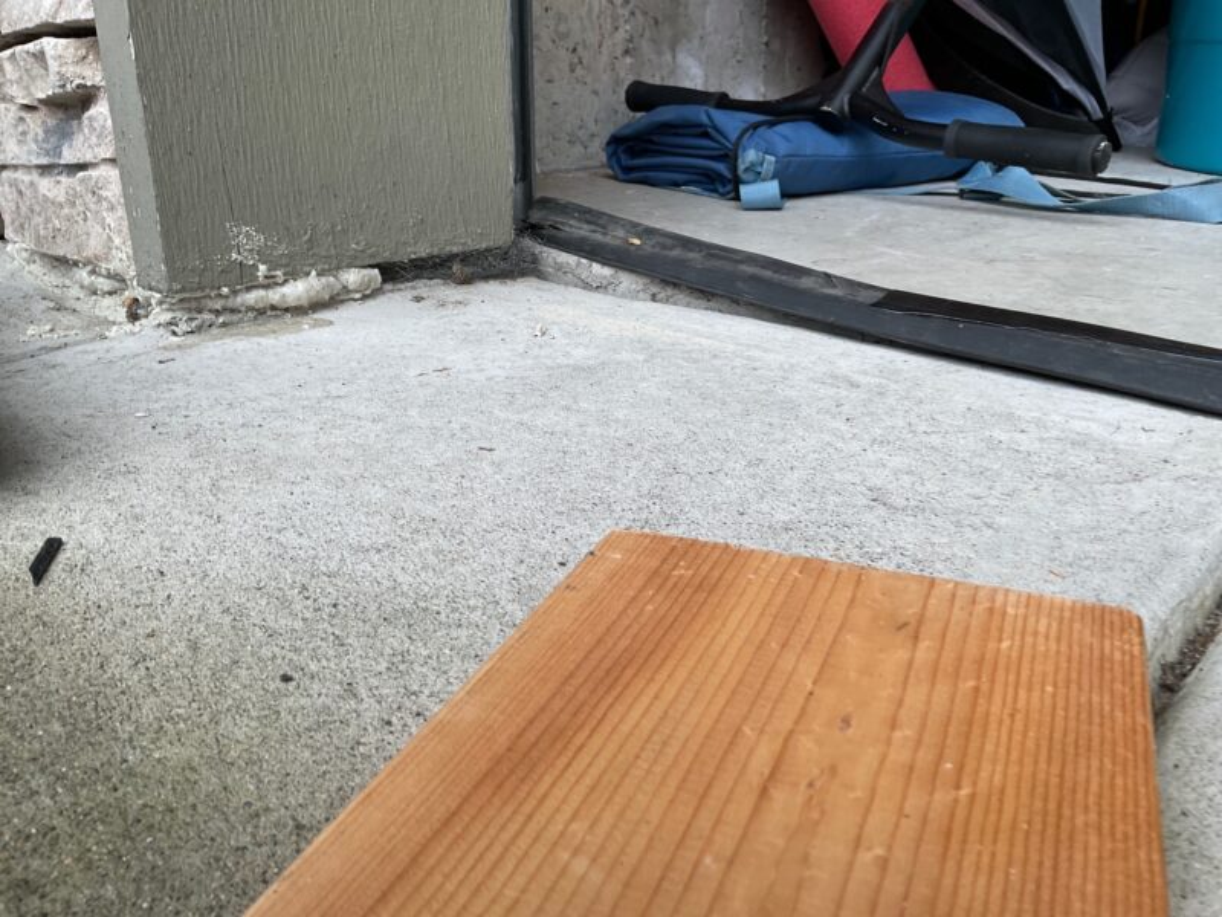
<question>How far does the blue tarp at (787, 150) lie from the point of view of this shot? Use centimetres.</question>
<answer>123.3 cm</answer>
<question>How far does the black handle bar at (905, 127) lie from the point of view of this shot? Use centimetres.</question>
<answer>122.2 cm</answer>
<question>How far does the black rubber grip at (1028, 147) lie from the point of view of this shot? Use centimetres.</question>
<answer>113.5 cm</answer>
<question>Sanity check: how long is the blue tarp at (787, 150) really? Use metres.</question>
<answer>0.351 m</answer>
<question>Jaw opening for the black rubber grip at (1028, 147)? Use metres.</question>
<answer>0.030 m</answer>
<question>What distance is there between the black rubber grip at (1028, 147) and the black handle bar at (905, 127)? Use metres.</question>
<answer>0.120 m</answer>
